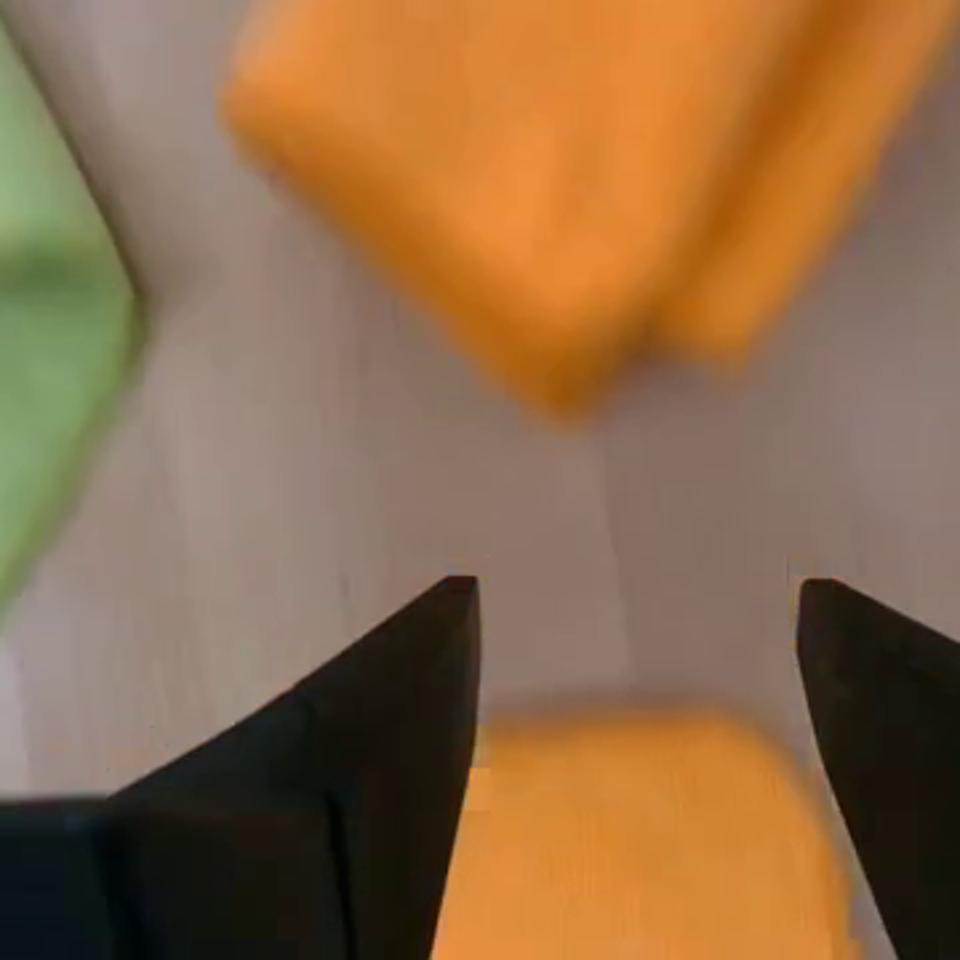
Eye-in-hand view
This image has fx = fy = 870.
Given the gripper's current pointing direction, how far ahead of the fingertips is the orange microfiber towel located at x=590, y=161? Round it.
5 centimetres
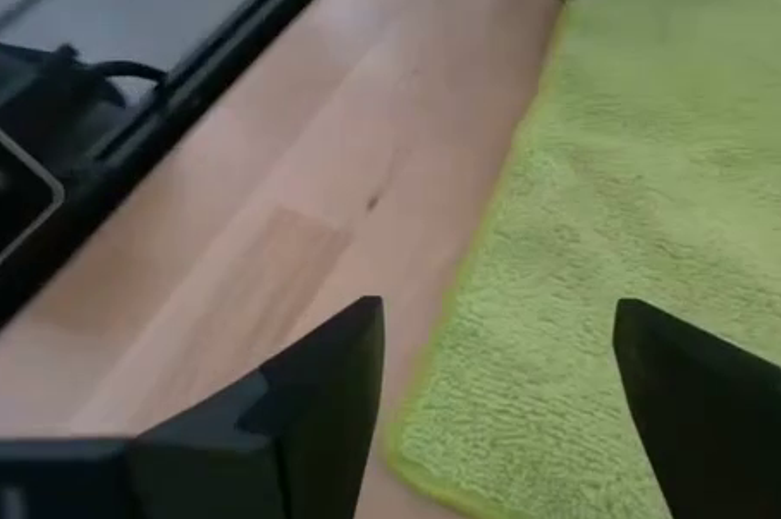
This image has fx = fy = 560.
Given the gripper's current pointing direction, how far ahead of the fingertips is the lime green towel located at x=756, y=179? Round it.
10 centimetres
